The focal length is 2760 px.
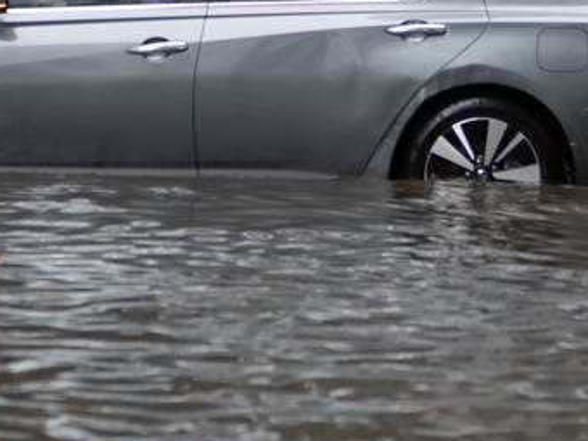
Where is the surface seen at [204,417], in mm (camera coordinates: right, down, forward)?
(-229, 507, 7106)

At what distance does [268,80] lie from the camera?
11389mm

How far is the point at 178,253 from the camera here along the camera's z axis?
995 centimetres

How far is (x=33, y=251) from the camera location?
993cm

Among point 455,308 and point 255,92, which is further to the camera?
point 255,92

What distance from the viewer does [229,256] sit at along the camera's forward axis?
32.5ft

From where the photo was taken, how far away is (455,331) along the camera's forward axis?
853 cm

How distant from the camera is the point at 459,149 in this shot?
11.5 metres

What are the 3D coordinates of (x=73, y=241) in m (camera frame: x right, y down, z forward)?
(-0.81, 0.08, 10.18)

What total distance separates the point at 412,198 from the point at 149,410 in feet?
13.8

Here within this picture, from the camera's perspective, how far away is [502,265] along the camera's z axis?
9940 millimetres

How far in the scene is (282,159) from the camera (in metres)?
11.5

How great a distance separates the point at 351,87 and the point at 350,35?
8.5 inches

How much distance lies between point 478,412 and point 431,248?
3.01 m

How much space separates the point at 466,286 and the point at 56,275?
4.60ft

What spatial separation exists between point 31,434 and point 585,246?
3.99 m

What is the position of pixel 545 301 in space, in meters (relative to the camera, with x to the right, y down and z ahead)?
(0.83, 0.27, 9.17)

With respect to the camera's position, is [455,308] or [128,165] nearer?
[455,308]

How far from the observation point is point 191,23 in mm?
11423

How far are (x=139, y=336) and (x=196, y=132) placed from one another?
3.23 meters
